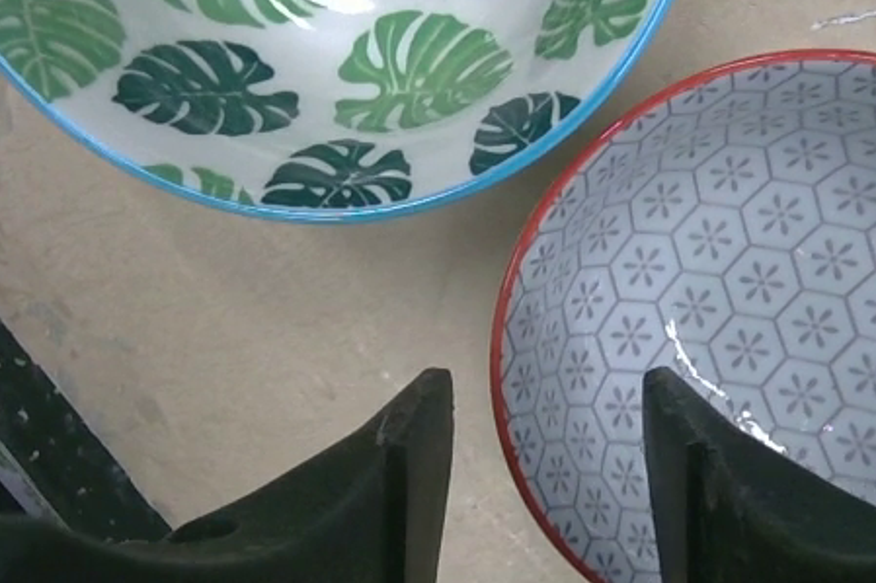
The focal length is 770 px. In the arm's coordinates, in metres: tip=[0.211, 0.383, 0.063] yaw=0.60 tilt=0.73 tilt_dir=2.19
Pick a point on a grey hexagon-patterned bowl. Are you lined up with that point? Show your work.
Grey hexagon-patterned bowl: pixel (826, 233)
Where the gripper would land if lowered straight down: (546, 371)
Error right in the image ≈ 0.062 m
Error up in the image ≈ 0.027 m
Image right, in the arm's axes = (cos(yaw), sin(yaw)) = (cos(0.60), sin(0.60)) = (0.825, 0.565)
Image up, in the arm's axes = (-sin(yaw), cos(yaw)) = (-0.565, 0.825)
Move = error right × image right + error up × image up = 0.062 × (0.825, 0.565) + 0.027 × (-0.565, 0.825) = (0.036, 0.057) m
Target = tip + move = (0.211, 0.383) + (0.036, 0.057) = (0.247, 0.440) m
Distance to move = √(0.036² + 0.057²) = 0.067 m
Lined up (within 0.02 m)? 0.067 ≥ 0.02, so no
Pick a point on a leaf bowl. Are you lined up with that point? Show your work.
Leaf bowl: pixel (297, 26)
Where the gripper would land if lowered straight down: (546, 371)
Error right in the image ≈ -0.051 m
Error up in the image ≈ 0.071 m
Image right, in the arm's axes = (cos(yaw), sin(yaw)) = (cos(0.60), sin(0.60)) = (0.825, 0.565)
Image up, in the arm's axes = (-sin(yaw), cos(yaw)) = (-0.565, 0.825)
Move = error right × image right + error up × image up = -0.051 × (0.825, 0.565) + 0.071 × (-0.565, 0.825) = (-0.082, 0.030) m
Target = tip + move = (0.211, 0.383) + (-0.082, 0.030) = (0.129, 0.413) m
Distance to move = √((-0.082)² + 0.030²) = 0.087 m
Lined up (within 0.02 m)? 0.087 ≥ 0.02, so no
